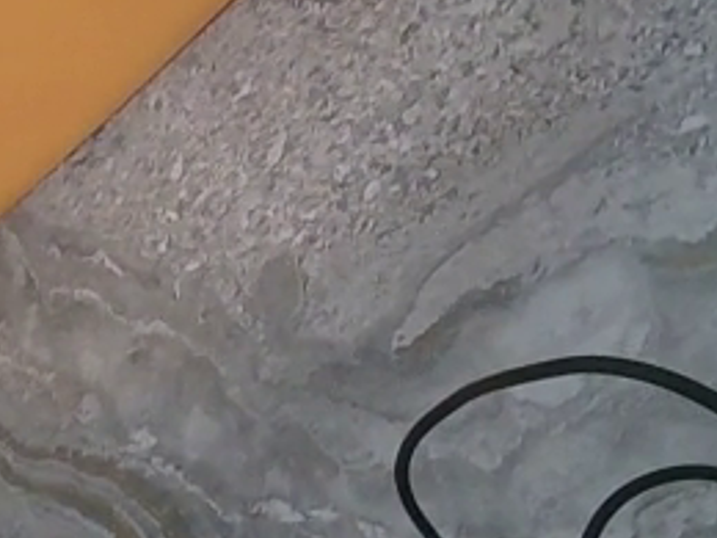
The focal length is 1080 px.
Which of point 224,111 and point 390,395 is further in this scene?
point 224,111

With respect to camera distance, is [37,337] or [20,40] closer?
[20,40]

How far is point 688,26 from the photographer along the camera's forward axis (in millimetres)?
140

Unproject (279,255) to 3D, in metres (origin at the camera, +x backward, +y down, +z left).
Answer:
(-0.175, -0.002, 0.013)

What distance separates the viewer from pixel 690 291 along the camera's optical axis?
137mm

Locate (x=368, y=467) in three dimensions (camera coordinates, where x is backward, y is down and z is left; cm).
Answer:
(-16.2, 3.0, -0.1)

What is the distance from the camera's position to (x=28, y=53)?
151mm

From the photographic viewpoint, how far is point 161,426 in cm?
18.8

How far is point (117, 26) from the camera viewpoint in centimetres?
15.8

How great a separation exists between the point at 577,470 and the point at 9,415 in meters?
0.121

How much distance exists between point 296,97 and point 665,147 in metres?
0.061

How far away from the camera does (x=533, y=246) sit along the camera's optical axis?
0.150m

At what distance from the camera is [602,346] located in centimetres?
14.3

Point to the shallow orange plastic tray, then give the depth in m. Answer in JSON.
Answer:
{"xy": [97, 26], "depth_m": 0.155}

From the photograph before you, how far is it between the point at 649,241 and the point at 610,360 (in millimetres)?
16

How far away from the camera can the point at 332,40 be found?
17.2cm

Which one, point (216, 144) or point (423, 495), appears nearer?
point (423, 495)

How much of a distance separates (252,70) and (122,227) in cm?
3.9
